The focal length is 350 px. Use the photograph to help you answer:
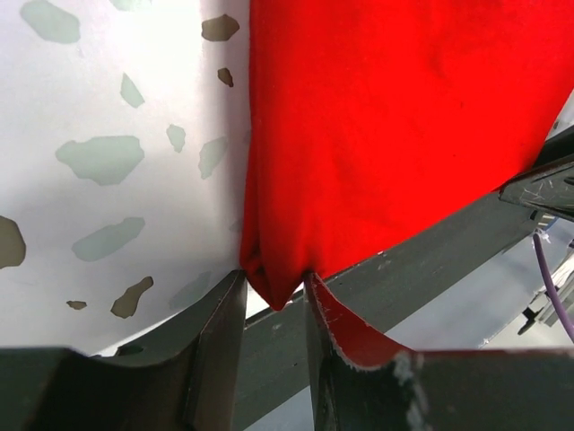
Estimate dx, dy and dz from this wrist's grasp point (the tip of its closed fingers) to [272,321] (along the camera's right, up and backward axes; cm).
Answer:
(-0.3, -2.9, -3.5)

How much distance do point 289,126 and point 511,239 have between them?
0.355 meters

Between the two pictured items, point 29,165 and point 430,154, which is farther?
point 430,154

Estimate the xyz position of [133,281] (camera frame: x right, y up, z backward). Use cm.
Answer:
(-5.4, -2.1, -11.9)

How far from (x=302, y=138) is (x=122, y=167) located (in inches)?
2.19

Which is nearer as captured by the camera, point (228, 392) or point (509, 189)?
point (228, 392)

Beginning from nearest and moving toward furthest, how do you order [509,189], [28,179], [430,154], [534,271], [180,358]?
[180,358], [28,179], [430,154], [509,189], [534,271]

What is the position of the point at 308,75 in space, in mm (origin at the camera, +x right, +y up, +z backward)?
(5, 43, -105)

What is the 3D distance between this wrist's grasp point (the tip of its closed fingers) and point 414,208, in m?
0.082

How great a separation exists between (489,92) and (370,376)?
16.3cm

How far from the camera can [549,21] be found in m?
0.157

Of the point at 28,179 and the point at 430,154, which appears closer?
the point at 28,179

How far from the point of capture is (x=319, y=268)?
0.512ft

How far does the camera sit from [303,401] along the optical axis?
10.46 inches

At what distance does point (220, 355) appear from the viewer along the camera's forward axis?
0.089m

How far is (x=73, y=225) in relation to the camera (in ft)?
0.314

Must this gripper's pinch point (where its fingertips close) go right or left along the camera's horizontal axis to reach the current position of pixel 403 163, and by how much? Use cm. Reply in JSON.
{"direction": "right", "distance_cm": 5.6}

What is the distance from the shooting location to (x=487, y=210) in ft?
0.915

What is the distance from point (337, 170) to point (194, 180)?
0.175ft

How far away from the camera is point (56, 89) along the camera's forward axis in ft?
0.250

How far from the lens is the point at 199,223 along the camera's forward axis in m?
0.121

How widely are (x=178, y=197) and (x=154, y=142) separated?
0.82 inches

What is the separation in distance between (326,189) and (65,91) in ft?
0.287

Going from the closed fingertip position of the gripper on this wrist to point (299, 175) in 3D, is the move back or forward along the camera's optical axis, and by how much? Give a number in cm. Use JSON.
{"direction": "back", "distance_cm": 2.5}

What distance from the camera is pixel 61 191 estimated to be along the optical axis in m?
0.089

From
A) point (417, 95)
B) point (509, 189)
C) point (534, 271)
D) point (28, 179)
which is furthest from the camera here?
point (534, 271)

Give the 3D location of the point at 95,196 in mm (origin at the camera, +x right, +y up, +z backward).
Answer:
(-54, 6, -94)
